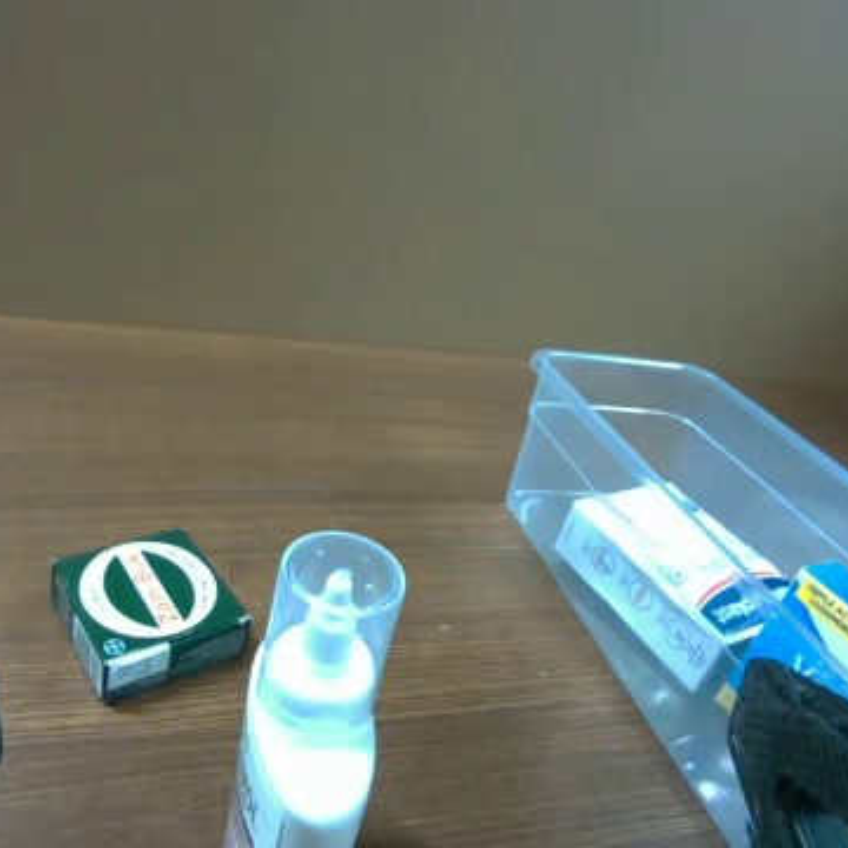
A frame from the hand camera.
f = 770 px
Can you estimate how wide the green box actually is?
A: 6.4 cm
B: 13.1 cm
A
